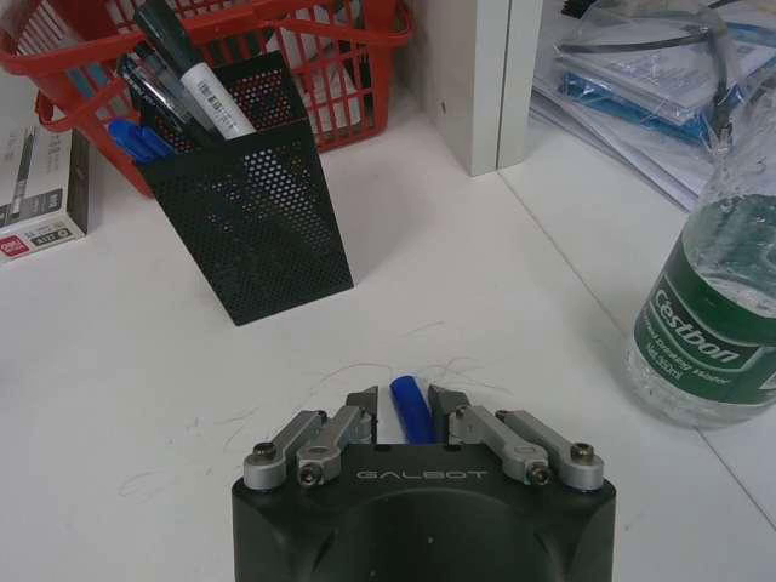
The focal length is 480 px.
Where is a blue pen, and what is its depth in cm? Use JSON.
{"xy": [411, 409], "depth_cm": 21.2}
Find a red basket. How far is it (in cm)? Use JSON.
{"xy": [309, 55], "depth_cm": 29.4}
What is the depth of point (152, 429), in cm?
23.7
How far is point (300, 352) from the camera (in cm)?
25.4
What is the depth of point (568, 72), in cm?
33.2
